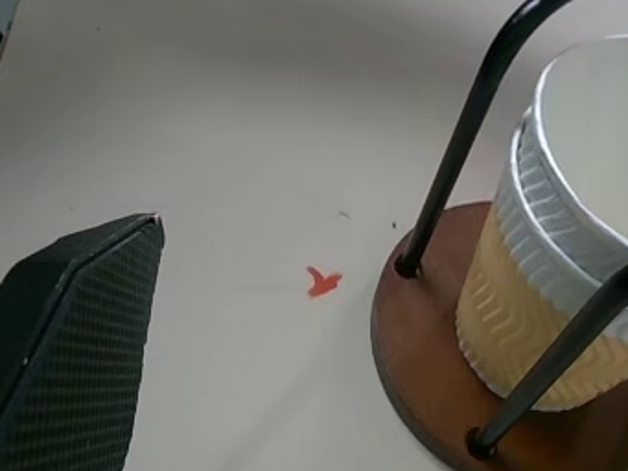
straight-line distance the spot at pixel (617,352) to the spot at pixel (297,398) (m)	0.104
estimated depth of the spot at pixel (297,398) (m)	0.241
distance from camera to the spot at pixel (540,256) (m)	0.170
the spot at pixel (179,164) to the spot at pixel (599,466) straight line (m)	0.180
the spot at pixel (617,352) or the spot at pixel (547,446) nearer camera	spot at pixel (617,352)
